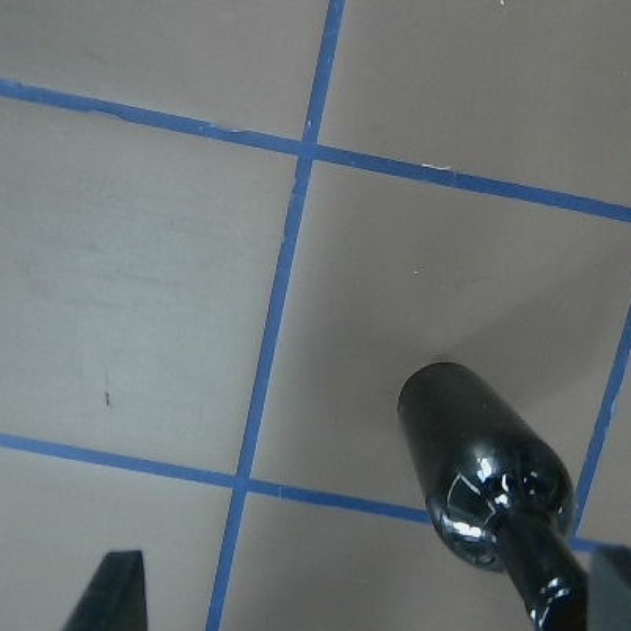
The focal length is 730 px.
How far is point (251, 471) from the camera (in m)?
0.518
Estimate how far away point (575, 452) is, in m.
0.516
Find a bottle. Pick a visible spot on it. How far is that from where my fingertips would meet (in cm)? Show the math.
Where the fingertips would meet: at (361, 564), depth ≈ 16.0 cm
Bottle: at (498, 488), depth ≈ 33.8 cm
Ahead = object depth − fingertip depth = 33.8 − 16.0 = 17.8 cm
Right of the fingertips ≈ 7.7 cm
Down from the fingertips ≈ 2.9 cm
Straight-line distance = √(ahead² + right² + down²) = √(17.8² + 7.7² + 2.9²) = 19.6 cm
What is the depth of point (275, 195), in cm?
48.2
